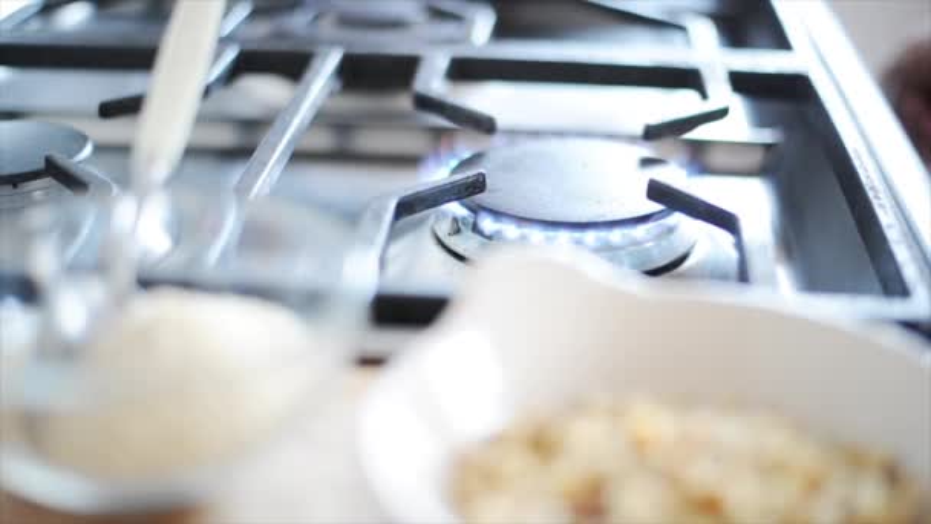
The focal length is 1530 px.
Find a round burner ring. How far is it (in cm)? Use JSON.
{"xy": [568, 203], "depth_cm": 60.1}
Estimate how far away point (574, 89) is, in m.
0.724
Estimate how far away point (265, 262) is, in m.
0.492
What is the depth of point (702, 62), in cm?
70.1
